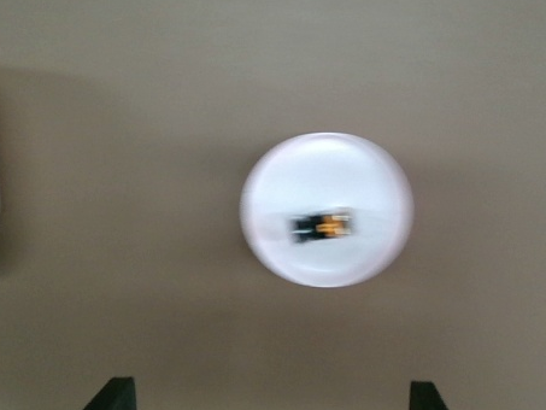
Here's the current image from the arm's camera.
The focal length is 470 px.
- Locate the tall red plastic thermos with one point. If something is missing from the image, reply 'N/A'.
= N/A
- Report the depth value at the plate at pixel column 330, row 167. Report lengths in centimeters. If something is missing from the image, reply 'N/A'.
= 54.0
- Next, the distance between the spot at column 64, row 25 and the spot at column 506, row 306. Report lengths in centimeters.
= 61.4
